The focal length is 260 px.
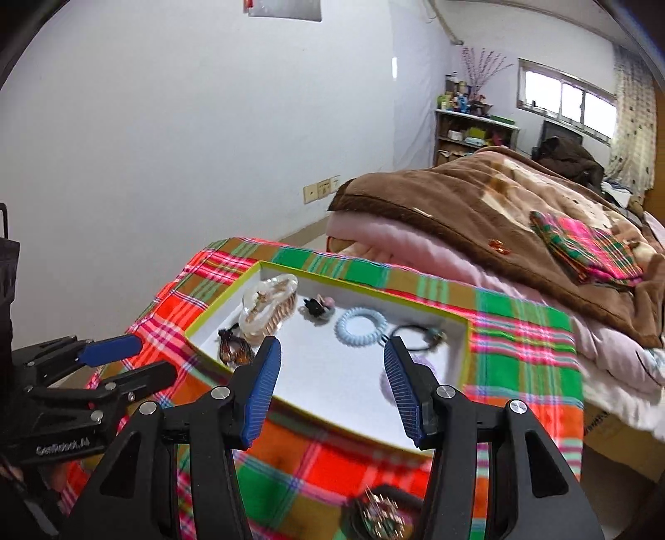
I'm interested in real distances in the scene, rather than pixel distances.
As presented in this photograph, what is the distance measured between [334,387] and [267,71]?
110.2 cm

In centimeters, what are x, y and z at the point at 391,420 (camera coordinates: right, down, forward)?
(5.4, 12.5, 19.9)

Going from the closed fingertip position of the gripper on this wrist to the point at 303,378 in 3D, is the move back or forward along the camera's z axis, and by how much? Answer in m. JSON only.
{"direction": "forward", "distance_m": 0.109}

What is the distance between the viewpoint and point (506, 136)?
1.51 metres

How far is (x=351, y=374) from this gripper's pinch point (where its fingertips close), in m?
0.12

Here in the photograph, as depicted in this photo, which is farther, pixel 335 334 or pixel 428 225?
pixel 428 225

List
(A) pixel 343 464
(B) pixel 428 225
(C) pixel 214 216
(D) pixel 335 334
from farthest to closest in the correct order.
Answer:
(C) pixel 214 216, (B) pixel 428 225, (D) pixel 335 334, (A) pixel 343 464

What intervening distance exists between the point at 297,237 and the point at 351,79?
91.2 cm

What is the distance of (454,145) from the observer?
1.85 metres

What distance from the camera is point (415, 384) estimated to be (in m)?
0.08

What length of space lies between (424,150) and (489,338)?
2.03m

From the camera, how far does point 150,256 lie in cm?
78.5

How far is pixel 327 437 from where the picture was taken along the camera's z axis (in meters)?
0.19

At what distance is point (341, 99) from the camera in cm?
106.4

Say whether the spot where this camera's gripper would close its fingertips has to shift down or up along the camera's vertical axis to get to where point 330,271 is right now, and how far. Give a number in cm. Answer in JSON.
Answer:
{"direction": "up", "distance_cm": 4.8}

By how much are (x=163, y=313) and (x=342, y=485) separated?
0.32m

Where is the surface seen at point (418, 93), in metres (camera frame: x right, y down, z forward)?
(0.663, -1.395, 1.460)

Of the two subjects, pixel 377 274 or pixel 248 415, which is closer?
pixel 248 415

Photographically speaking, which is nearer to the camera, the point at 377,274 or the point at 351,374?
the point at 351,374

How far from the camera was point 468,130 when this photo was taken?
1.73 metres

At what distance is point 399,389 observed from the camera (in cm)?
9.2

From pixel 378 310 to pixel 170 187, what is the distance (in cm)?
84.5

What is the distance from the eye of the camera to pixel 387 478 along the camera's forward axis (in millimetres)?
159

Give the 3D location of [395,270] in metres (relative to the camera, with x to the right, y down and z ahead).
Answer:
(0.092, -0.012, 0.351)

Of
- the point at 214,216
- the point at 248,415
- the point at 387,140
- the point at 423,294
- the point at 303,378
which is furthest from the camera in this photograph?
the point at 387,140

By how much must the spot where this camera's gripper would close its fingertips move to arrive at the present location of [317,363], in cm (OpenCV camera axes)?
(-1.4, 4.9, 12.2)

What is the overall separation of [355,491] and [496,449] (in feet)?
0.50
